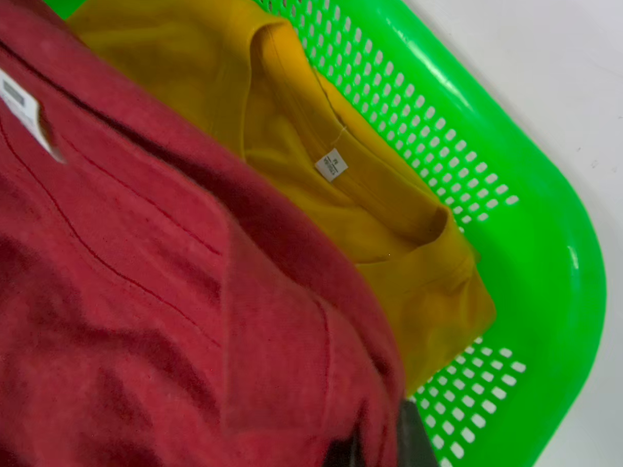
1. distance from camera to the yellow shirt at (357,215), in cm? Leave out the unit.
20
2. distance from camera to the point at (126,165), in cm? Leave out the unit.
11
3. distance from camera to the point at (342,456), in cm? Leave out the unit.
7
